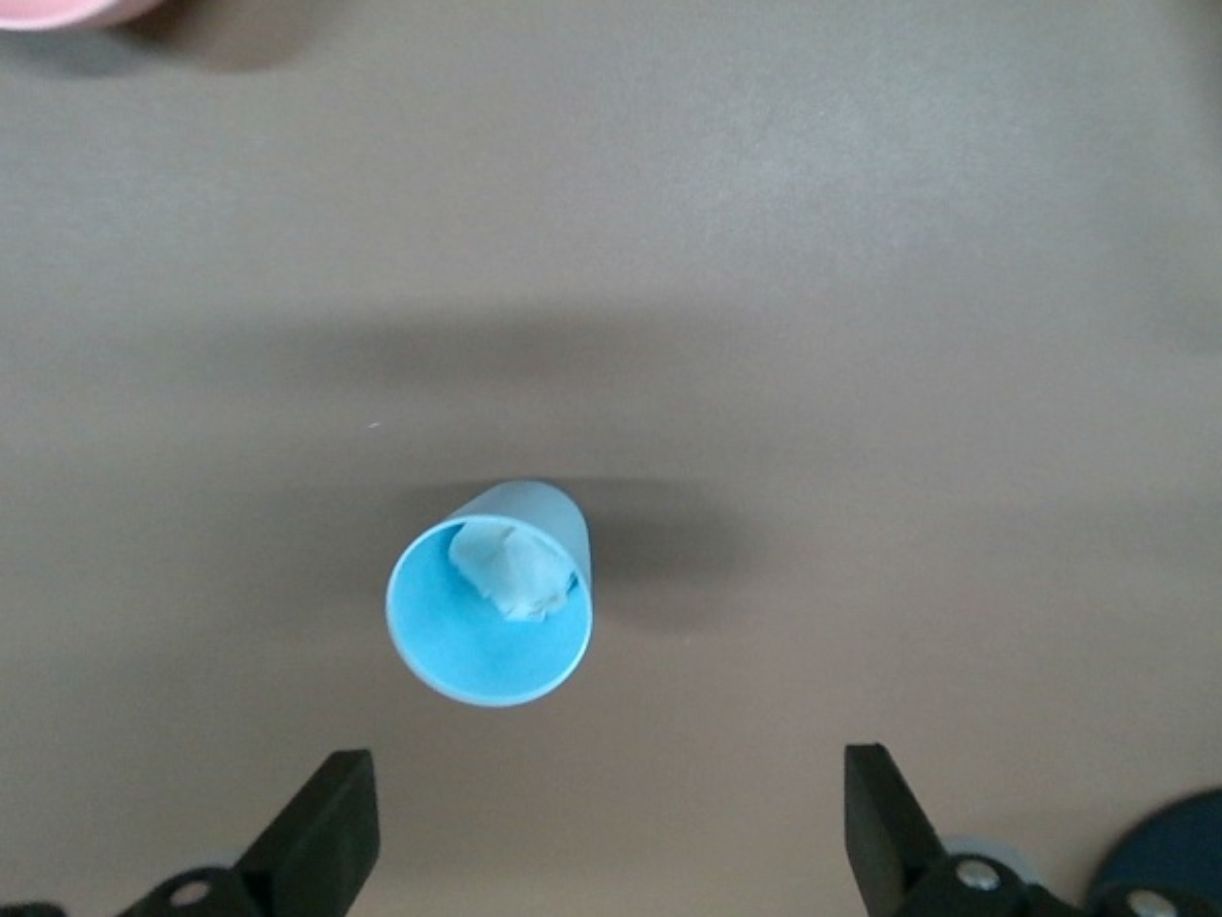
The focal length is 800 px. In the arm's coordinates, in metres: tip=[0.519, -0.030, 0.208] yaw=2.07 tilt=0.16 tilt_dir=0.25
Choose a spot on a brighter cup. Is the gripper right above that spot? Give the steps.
Brighter cup: pixel (488, 659)
Where the gripper would land: (654, 477)
Gap right in the picture ~ -0.067 m
Gap up in the picture ~ -0.062 m
Picture right, in the arm's axes = (cos(yaw), sin(yaw)) = (cos(2.07), sin(2.07)) = (-0.479, 0.878)
Picture up, in the arm's axes = (-sin(yaw), cos(yaw)) = (-0.878, -0.479)
Move = gap right * picture right + gap up * picture up = -0.067 * (-0.479, 0.878) + (-0.062) * (-0.878, -0.479) = (0.087, -0.029) m
Target = tip + move = (0.519, -0.030) + (0.087, -0.029) = (0.606, -0.059) m
Length of the move = sqrt(0.087**2 + (-0.029)**2) = 0.092 m
Lined up (within 0.02 m)? 0.092 >= 0.02, so no
